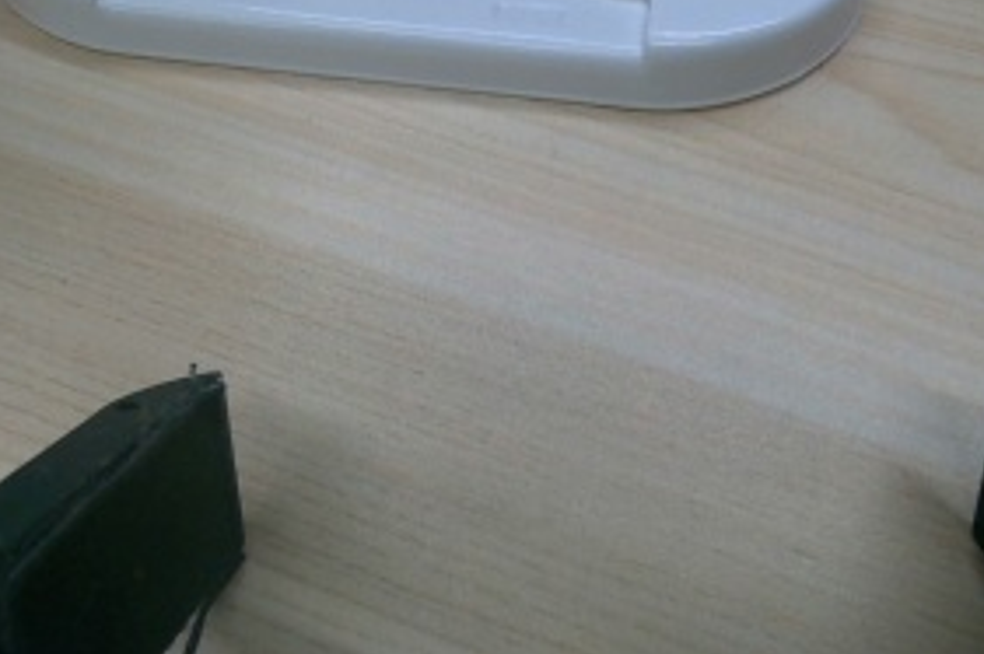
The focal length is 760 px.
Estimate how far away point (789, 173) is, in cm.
12.4
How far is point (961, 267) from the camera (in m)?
0.116
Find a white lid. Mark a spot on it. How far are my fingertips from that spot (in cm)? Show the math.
Where the fingertips would meet: pixel (598, 393), depth ≈ 11.2 cm
White lid: pixel (635, 19), depth ≈ 12.5 cm
Ahead = object depth - fingertip depth = 12.5 - 11.2 = 1.3 cm
Right of the fingertips ≈ 0.7 cm
Down from the fingertips ≈ -6.1 cm
Straight-line distance = √(ahead² + right² + down²) = √(1.3² + 0.7² + (-6.1)²) = 6.3 cm
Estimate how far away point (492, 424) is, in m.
0.105
